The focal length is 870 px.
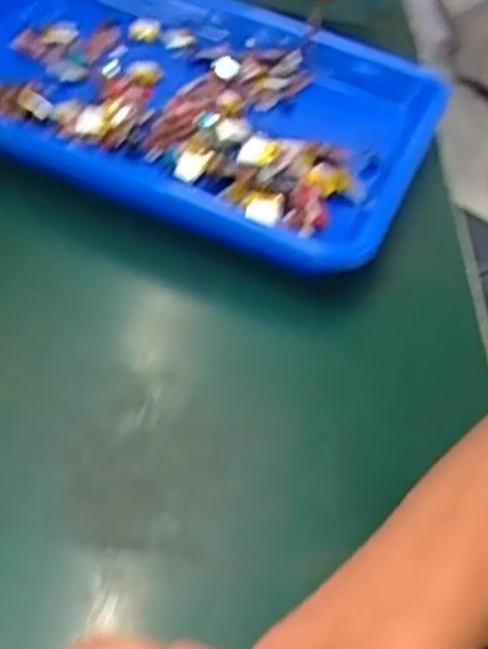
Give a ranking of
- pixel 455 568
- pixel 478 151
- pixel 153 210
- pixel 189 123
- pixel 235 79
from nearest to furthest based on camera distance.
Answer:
pixel 455 568 → pixel 153 210 → pixel 189 123 → pixel 235 79 → pixel 478 151

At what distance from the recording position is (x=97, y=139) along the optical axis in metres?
0.522

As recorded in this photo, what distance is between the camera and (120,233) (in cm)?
49.8

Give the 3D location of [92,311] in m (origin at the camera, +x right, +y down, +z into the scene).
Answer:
(-0.084, -0.007, 0.471)

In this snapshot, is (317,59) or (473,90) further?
(473,90)

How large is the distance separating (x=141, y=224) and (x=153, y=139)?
66 millimetres

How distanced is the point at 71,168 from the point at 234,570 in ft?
0.824

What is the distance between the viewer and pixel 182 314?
0.463 m

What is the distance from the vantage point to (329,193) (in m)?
0.521

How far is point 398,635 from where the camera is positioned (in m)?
0.284

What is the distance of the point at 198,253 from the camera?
490mm

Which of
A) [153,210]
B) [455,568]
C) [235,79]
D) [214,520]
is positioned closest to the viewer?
[455,568]

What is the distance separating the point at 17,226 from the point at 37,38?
0.177m

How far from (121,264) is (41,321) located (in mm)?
57

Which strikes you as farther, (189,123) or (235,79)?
(235,79)

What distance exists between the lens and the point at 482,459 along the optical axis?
36.1 centimetres

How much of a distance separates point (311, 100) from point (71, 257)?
9.23 inches

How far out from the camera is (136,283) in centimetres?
48.0

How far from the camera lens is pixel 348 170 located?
1.773 feet

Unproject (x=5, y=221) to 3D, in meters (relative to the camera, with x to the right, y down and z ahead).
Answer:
(-0.139, -0.060, 0.492)

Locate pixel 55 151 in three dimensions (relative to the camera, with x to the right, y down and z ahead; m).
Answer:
(-0.106, -0.097, 0.477)

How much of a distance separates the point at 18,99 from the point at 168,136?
95 mm

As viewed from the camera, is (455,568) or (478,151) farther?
(478,151)
